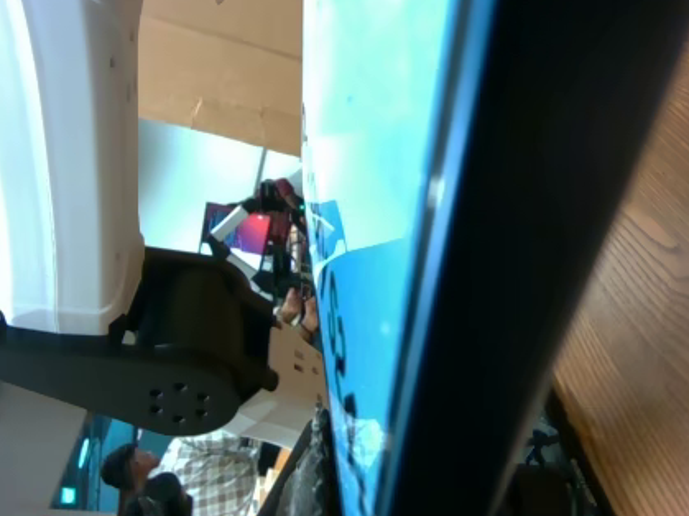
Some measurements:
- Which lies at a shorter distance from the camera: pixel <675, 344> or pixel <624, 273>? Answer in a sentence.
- The nearer to the camera, of pixel <675, 344> and pixel <624, 273>, is pixel <675, 344>.
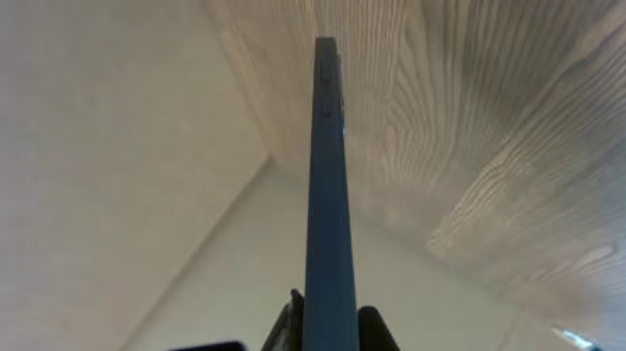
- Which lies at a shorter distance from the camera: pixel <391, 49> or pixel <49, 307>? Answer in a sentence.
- The nearer to the camera, of pixel <391, 49> and pixel <49, 307>, is pixel <391, 49>.
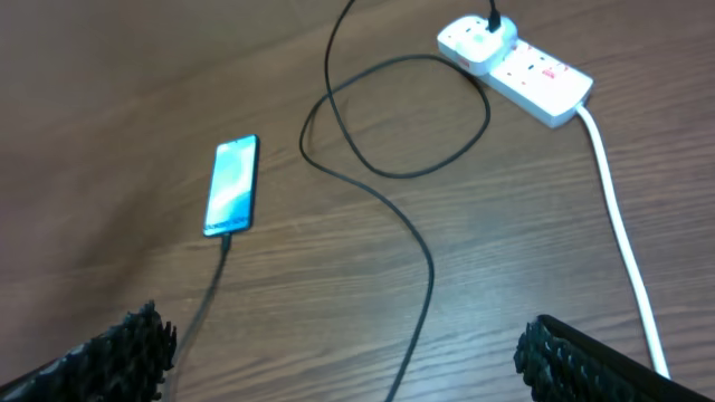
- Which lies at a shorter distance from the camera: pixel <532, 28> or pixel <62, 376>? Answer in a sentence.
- The nearer to the camera, of pixel <532, 28> and pixel <62, 376>, is pixel <62, 376>.
